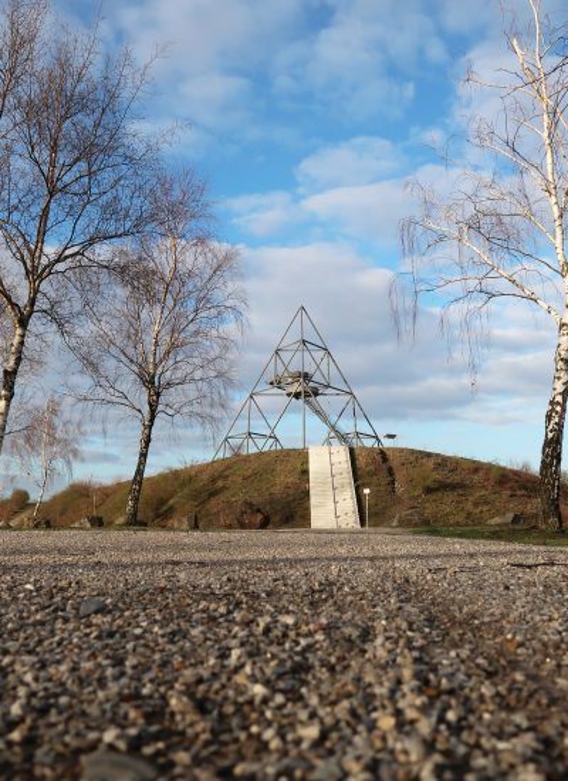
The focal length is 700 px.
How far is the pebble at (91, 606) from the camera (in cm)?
693.2
